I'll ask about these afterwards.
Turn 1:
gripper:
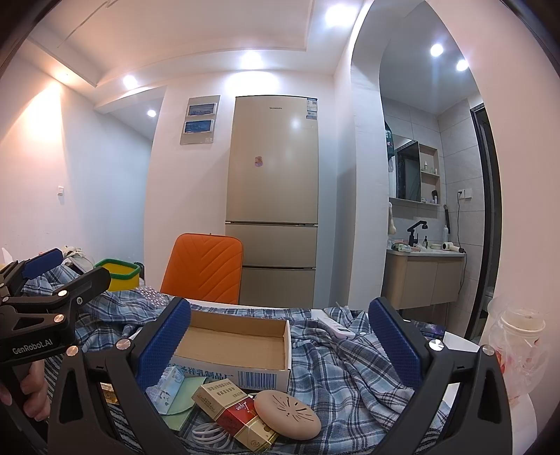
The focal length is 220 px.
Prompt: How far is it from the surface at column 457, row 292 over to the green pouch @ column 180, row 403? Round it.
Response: Going straight from the surface at column 457, row 292 to the green pouch @ column 180, row 403 covers 2.0 m.

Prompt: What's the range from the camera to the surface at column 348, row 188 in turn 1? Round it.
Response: Looking through the camera, the surface at column 348, row 188 in turn 1 is about 1.4 m away.

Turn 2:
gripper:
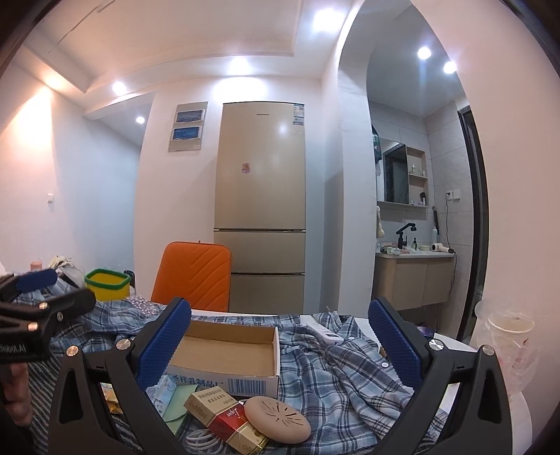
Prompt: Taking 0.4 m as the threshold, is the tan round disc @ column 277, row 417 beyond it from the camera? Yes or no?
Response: no

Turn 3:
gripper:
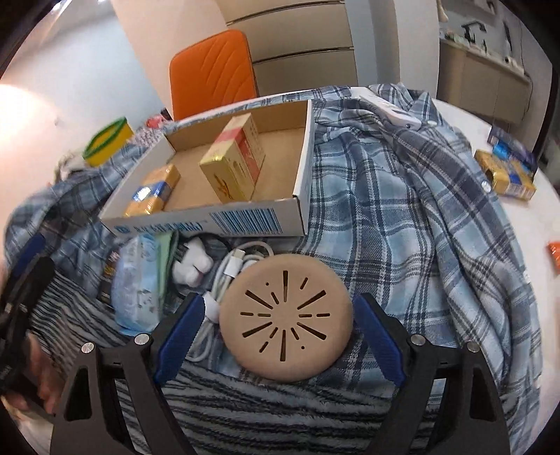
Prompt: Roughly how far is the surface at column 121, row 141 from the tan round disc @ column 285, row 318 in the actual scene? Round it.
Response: The surface at column 121, row 141 and the tan round disc @ column 285, row 318 sit about 0.5 m from each other.

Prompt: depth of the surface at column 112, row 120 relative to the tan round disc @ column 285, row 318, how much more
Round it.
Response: The distance from the camera to the surface at column 112, row 120 exceeds that to the tan round disc @ column 285, row 318 by 1.8 m.

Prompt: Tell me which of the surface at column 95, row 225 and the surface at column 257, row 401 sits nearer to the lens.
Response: Between the surface at column 95, row 225 and the surface at column 257, row 401, the one more in the foreground is the surface at column 257, row 401.

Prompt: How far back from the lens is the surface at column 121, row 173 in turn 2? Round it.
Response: The photo places the surface at column 121, row 173 in turn 2 at a depth of 2.6 m.

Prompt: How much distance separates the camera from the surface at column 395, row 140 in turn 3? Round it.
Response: Measured from the camera, the surface at column 395, row 140 in turn 3 is 0.2 m away.

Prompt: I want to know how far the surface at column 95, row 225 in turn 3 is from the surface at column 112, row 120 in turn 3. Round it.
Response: The direct distance between the surface at column 95, row 225 in turn 3 and the surface at column 112, row 120 in turn 3 works out to 2.9 m.

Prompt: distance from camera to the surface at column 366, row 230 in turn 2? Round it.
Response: Along the camera's viewing axis, the surface at column 366, row 230 in turn 2 is 1.3 m out.

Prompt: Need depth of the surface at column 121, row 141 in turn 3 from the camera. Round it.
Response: The surface at column 121, row 141 in turn 3 has a depth from the camera of 0.4 m.

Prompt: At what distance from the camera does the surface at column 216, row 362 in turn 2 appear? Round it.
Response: Seen from the camera, the surface at column 216, row 362 in turn 2 lies at a depth of 0.3 m.

